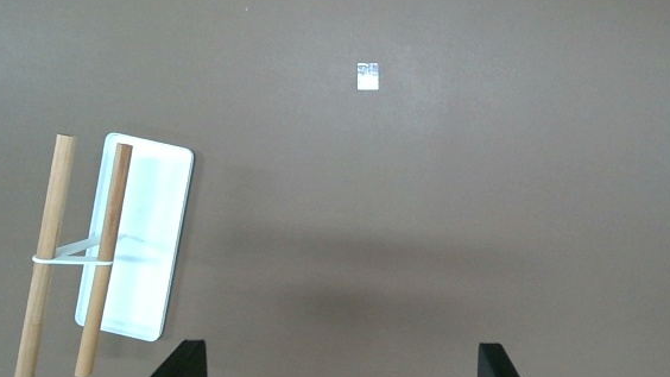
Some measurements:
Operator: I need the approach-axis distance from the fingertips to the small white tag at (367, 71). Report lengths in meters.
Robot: 0.386 m
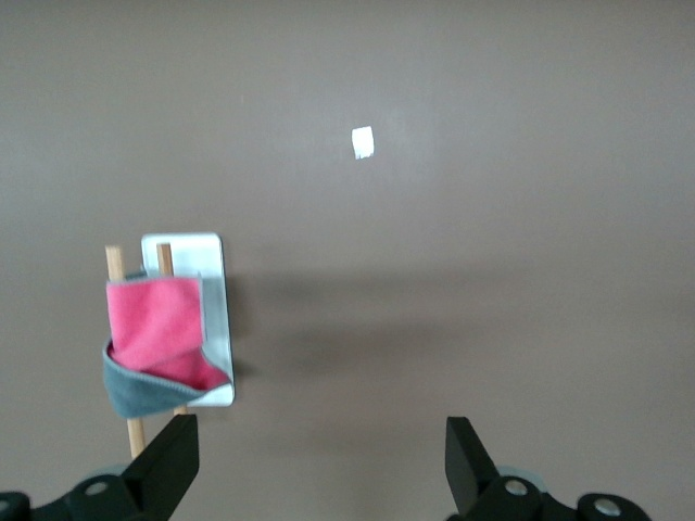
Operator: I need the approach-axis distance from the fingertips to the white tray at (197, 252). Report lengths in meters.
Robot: 0.397 m
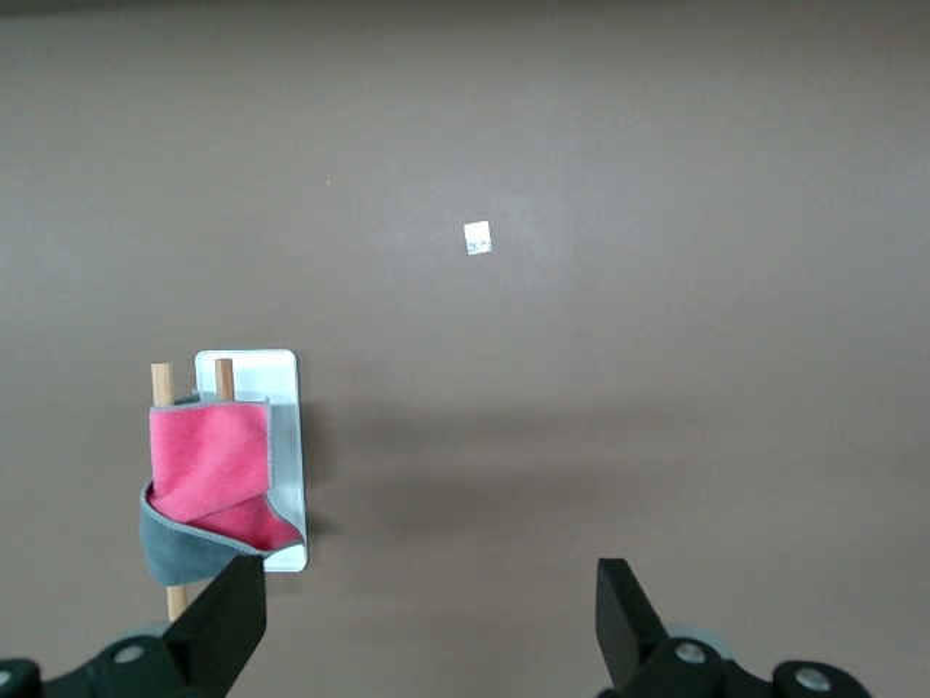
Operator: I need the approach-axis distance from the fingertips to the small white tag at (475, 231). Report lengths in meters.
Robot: 0.418 m
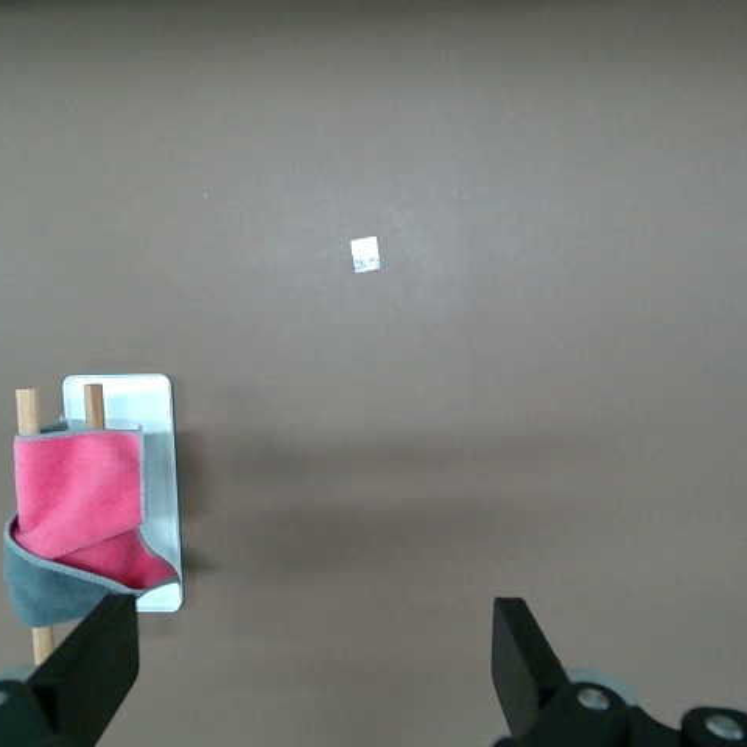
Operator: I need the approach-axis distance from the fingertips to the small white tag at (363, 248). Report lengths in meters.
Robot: 0.419 m
